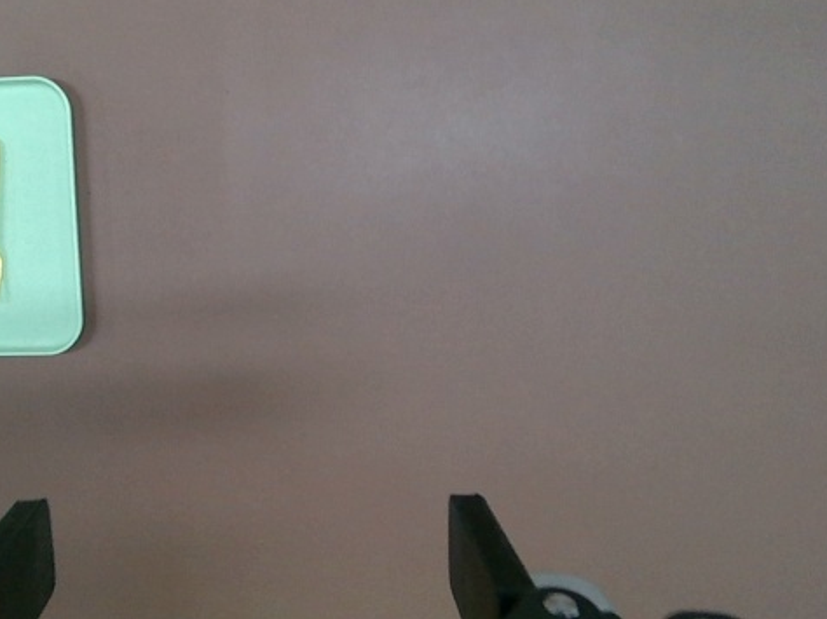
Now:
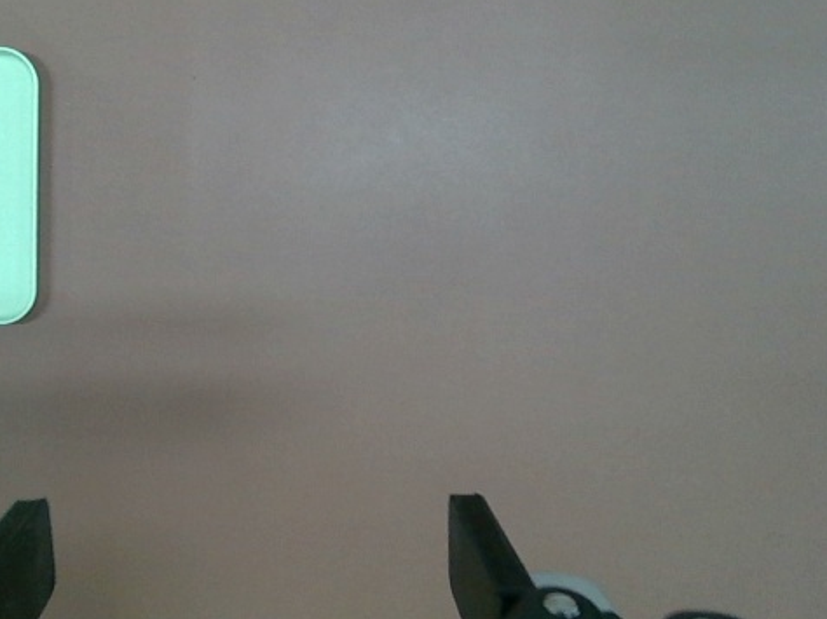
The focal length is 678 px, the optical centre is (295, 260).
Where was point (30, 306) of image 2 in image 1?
[78, 334]
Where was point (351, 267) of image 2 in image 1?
[401, 276]
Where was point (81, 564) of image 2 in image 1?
[145, 589]
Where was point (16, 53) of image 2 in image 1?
[46, 81]
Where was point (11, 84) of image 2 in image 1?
[43, 112]
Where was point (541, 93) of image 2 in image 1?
[593, 79]
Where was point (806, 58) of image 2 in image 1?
out of view
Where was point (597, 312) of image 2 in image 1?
[667, 308]
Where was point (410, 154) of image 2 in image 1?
[457, 154]
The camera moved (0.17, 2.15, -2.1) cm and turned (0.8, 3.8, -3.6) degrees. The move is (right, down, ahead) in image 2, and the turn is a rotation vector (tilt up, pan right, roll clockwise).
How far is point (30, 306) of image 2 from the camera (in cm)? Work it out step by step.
Match in image 1: (78, 334)
Lens distortion: small
Without the rotation = (78, 334) rotated by (-0.8, -3.8, 3.6) degrees = (22, 330)
Shift in y = 330 - 306 = 24 px
Pixels from centre = 330 - 260 = 70 px
Depth = (focal length · move down - pixels from centre · move ahead) / shift = (678 · 2.15 - 70 · (-2.1)) / 24 = (1457.7 - (-147)) / 24 = 1604.7 / 24 = 66.9 cm
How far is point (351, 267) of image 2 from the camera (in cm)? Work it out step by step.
Match in image 1: (401, 276)
Lens distortion: small
Without the rotation = (401, 276) rotated by (-0.8, -3.8, 3.6) degrees = (354, 290)
Shift in y = 290 - 267 = 23 px
Pixels from centre = 290 - 260 = 30 px
Depth = (focal length · move down - pixels from centre · move ahead) / shift = (678 · 2.15 - 30 · (-2.1)) / 23 = (1457.7 - (-63)) / 23 = 1520.7 / 23 = 66.1 cm
